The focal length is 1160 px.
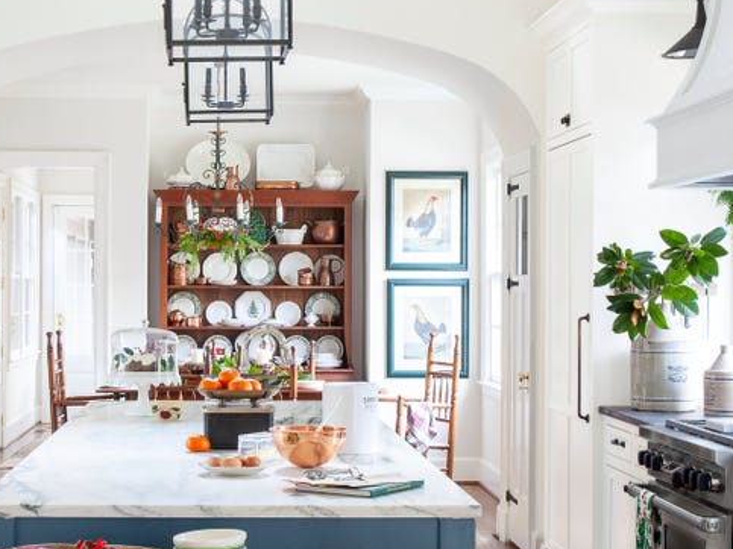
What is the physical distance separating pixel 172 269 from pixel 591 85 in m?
4.71

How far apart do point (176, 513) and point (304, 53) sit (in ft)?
14.2

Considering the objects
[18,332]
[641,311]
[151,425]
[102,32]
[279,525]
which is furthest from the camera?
[18,332]

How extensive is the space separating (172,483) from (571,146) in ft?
10.6

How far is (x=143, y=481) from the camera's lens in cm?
302

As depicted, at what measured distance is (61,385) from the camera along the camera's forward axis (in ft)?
26.4

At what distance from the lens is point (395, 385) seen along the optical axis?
8813mm

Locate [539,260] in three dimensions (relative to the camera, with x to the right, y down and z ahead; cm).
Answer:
(88, -7, 608)

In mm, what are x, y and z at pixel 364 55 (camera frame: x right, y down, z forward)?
(-12, -1224, 6503)

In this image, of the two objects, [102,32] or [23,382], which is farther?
[23,382]

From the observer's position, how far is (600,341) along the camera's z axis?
5.34 m

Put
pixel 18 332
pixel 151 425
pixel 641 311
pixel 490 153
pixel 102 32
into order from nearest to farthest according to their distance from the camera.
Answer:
pixel 151 425 → pixel 641 311 → pixel 102 32 → pixel 490 153 → pixel 18 332

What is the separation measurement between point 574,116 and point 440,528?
3.18 meters

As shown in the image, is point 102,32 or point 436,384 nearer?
point 102,32

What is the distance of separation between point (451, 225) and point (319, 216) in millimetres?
1342

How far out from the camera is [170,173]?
944 centimetres

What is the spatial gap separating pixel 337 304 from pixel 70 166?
2.40m

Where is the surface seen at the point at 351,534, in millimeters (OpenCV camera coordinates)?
(-39, 631, 2835)

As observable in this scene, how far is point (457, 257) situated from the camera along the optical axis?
28.7 ft

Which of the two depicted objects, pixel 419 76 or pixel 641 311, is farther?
pixel 419 76

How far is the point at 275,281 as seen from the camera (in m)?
9.47

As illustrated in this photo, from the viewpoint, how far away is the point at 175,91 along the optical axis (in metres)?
9.18

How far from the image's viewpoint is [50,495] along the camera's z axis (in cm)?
280
